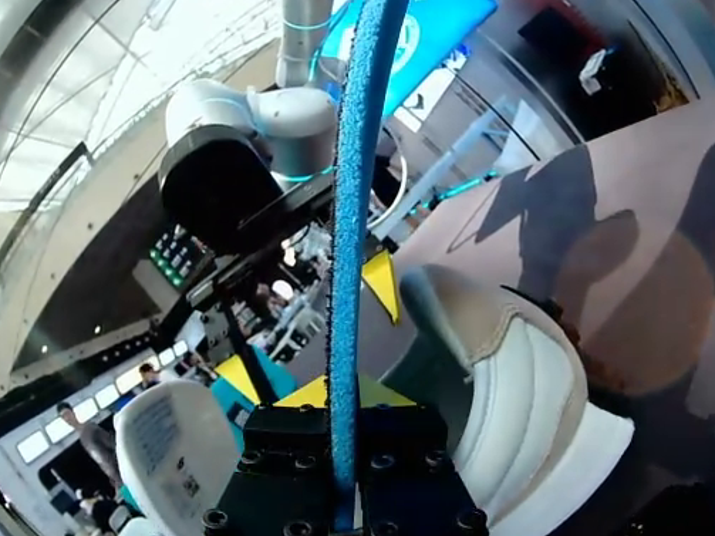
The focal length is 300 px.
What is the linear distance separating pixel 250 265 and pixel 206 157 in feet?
0.268

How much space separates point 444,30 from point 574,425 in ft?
5.577

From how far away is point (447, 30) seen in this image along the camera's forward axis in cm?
113.8

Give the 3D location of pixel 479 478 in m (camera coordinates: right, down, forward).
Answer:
(0.037, 0.063, 0.068)

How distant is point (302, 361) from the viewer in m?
0.796

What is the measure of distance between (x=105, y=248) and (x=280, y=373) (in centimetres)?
656.9

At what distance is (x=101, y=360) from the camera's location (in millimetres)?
4813

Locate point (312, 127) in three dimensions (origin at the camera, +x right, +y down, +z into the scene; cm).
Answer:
(-5.0, -15.8, 31.0)

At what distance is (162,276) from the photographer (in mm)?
6165

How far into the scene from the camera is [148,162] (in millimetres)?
4435

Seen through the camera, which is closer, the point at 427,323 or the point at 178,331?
the point at 427,323

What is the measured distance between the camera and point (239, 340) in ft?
0.573

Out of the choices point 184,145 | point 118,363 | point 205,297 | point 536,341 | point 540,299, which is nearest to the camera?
point 536,341

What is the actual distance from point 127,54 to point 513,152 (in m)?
6.081

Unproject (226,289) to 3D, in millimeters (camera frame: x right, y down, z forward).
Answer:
(-92, 15, 198)

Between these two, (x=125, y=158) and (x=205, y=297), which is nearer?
(x=205, y=297)

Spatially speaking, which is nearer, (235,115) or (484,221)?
(235,115)

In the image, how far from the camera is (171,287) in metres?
6.370

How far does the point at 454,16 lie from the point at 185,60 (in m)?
5.055

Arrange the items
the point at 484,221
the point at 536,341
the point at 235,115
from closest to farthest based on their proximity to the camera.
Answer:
the point at 536,341 → the point at 235,115 → the point at 484,221

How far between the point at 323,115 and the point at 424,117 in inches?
165.78

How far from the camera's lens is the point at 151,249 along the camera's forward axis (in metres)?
5.713

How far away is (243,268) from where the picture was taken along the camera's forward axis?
19.9cm
